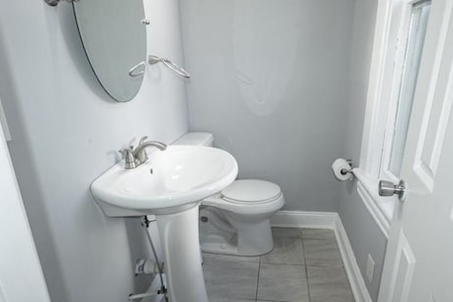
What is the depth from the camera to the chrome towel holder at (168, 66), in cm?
149.6
